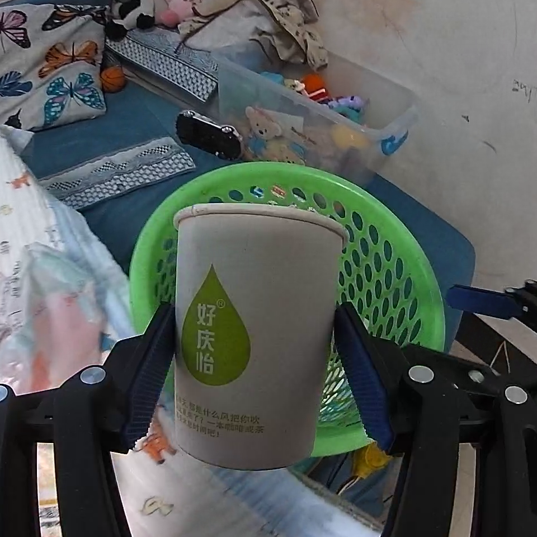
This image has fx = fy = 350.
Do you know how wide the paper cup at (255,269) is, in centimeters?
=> 4.8 centimeters
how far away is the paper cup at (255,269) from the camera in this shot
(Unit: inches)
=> 3.7 inches
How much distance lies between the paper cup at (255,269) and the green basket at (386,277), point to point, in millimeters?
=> 287 millimeters
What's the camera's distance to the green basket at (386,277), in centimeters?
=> 34.2 centimeters
